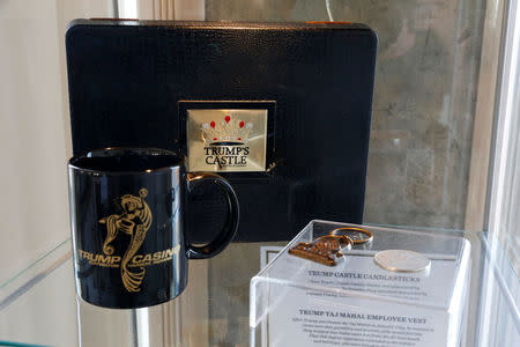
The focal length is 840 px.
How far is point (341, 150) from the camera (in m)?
0.717
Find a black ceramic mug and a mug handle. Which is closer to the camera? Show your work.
Black ceramic mug: at (135, 226), depth ≈ 55.5 cm
Mug handle: at (229, 221), depth ≈ 61.4 cm
Depths: 55.5 < 61.4
Closer: black ceramic mug
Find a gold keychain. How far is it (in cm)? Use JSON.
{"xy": [332, 245], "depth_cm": 62.9}
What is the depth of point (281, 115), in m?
0.702
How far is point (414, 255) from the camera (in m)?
0.613
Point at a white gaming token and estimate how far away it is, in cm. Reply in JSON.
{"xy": [402, 260], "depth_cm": 60.3}
